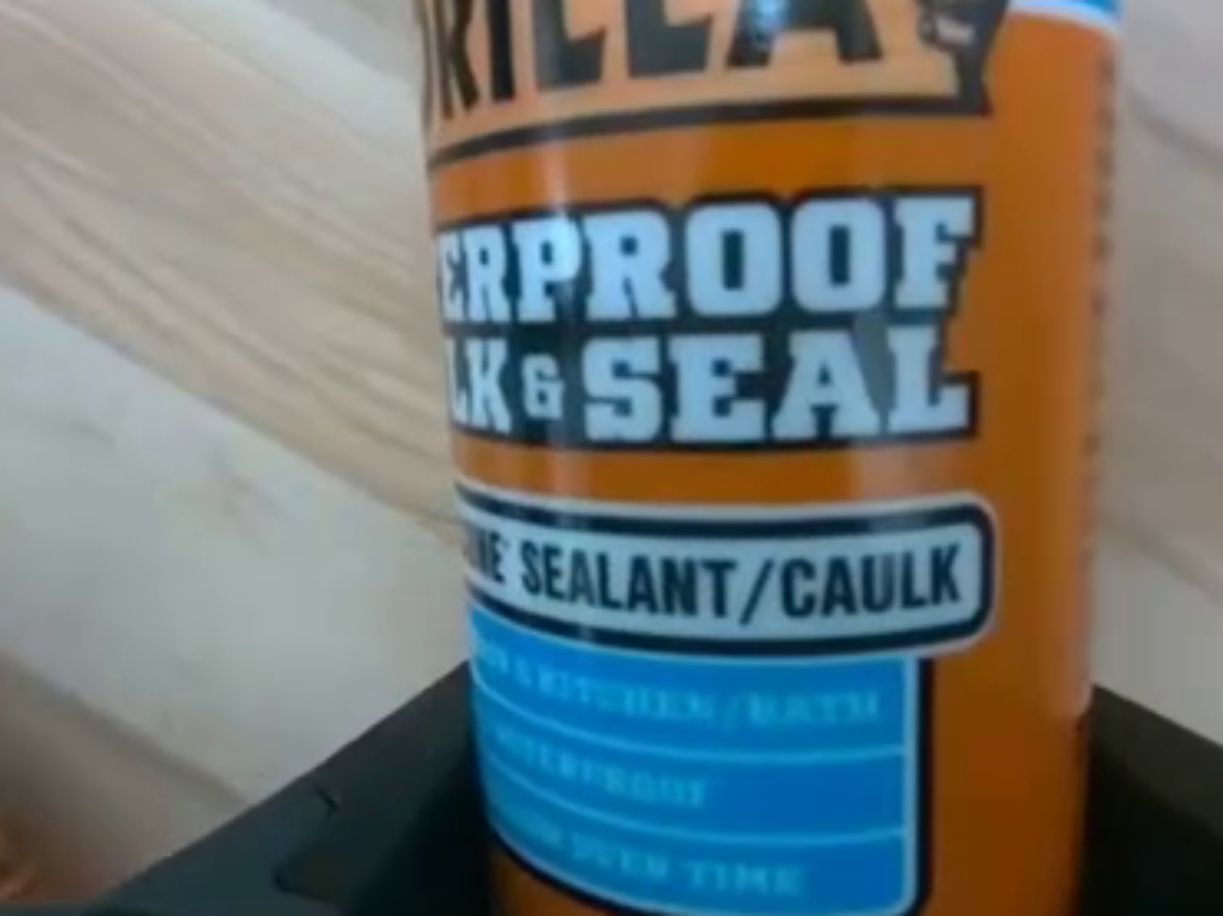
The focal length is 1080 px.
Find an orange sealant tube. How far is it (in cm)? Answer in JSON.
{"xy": [765, 87], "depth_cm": 5.3}
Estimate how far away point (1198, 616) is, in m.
0.12
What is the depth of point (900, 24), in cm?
5.3
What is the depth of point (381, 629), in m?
0.13
